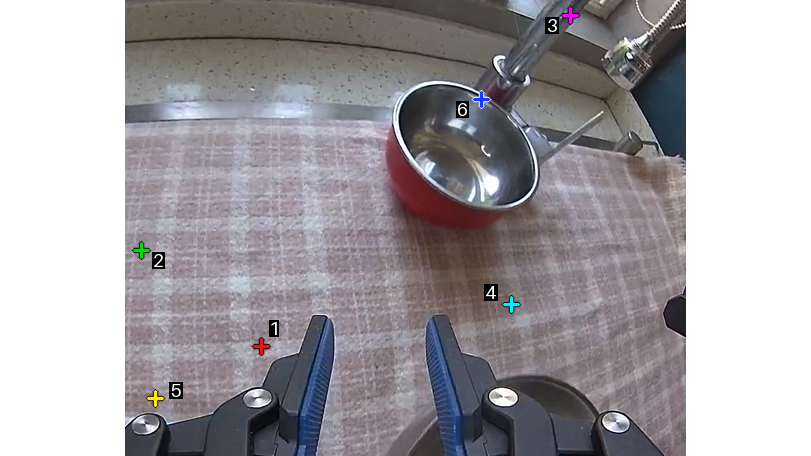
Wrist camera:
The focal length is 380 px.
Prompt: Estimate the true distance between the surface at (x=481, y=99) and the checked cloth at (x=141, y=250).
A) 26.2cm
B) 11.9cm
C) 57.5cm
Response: A) 26.2cm

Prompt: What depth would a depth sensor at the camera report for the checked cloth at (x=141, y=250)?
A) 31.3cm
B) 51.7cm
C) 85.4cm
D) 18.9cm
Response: D) 18.9cm

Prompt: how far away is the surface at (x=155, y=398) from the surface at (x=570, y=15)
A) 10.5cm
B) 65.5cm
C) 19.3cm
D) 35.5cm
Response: D) 35.5cm

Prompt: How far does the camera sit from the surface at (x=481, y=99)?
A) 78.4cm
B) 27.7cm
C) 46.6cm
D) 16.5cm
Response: B) 27.7cm

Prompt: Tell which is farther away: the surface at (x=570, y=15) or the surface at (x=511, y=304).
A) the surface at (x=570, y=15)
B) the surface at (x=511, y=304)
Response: B) the surface at (x=511, y=304)

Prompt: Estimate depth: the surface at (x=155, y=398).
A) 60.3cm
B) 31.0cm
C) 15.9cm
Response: C) 15.9cm

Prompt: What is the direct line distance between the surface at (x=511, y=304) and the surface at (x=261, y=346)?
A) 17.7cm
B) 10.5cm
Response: A) 17.7cm

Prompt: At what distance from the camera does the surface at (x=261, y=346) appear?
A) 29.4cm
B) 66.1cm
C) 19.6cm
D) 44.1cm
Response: C) 19.6cm

